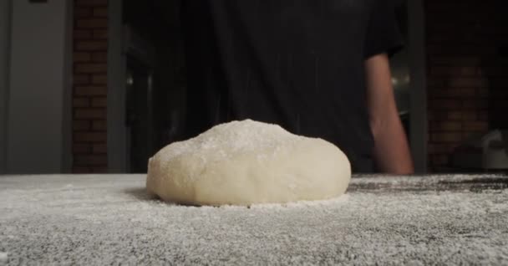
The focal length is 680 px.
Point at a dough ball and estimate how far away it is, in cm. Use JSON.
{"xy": [248, 166], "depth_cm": 75.9}
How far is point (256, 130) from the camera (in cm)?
81.2
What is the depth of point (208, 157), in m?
0.772
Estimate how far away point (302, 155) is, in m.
0.779
